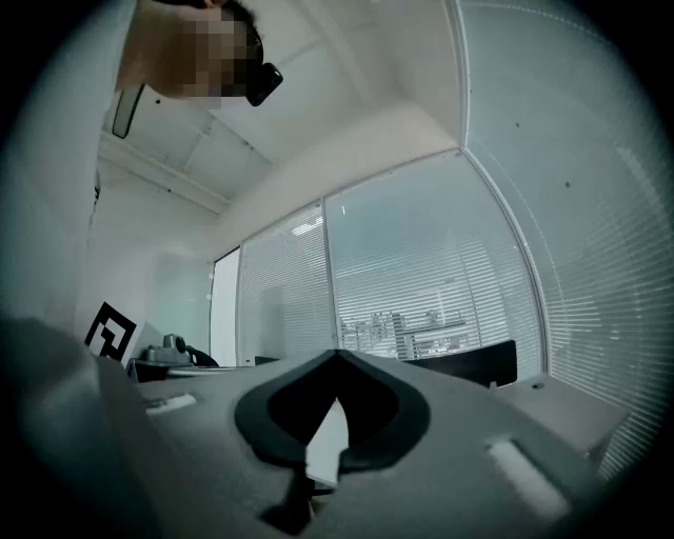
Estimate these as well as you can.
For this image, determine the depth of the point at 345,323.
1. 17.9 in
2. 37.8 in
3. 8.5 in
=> 2.
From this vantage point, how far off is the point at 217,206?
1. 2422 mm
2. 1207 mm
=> 1.
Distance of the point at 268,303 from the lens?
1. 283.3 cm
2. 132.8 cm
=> 2.
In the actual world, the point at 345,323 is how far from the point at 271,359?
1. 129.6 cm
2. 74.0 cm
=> 2.
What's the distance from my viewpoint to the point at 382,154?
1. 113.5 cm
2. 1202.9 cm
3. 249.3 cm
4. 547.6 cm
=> 1.
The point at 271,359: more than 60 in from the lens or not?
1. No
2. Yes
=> 1.
